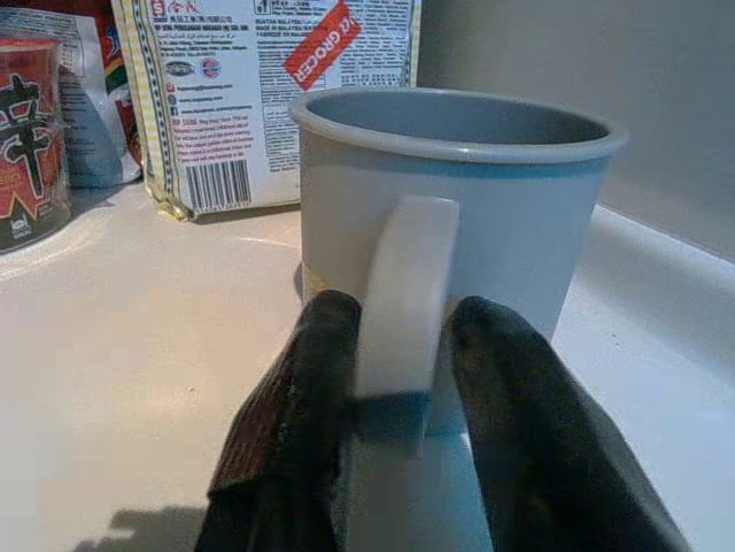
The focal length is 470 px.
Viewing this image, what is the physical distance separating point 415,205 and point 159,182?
0.179 meters

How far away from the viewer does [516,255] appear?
0.102 metres

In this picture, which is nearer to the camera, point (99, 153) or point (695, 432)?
point (695, 432)

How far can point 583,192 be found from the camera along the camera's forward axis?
103mm

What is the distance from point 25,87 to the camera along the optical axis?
0.600ft

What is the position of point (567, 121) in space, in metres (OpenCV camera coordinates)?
(0.058, -0.046, 0.136)

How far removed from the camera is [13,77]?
0.177 meters

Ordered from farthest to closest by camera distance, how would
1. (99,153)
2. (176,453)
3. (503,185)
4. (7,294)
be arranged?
(99,153), (7,294), (176,453), (503,185)

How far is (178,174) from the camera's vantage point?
0.213 m

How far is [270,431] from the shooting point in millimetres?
62

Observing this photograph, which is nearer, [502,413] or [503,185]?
[502,413]

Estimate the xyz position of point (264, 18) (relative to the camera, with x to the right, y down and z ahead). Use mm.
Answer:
(-45, -110, 198)

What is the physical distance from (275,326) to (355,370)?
0.304 feet

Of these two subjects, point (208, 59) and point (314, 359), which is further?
point (208, 59)

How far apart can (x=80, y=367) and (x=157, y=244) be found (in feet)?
0.261

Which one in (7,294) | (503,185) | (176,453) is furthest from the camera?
(7,294)

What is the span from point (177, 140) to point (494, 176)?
16.4cm

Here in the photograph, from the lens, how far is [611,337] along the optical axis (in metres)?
0.163

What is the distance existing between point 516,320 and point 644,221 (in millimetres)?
123

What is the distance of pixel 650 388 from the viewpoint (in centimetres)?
14.2

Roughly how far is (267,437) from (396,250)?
0.036 m

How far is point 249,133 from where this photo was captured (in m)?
0.216

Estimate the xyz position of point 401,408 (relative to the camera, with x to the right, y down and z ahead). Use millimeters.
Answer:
(5, 21, 74)
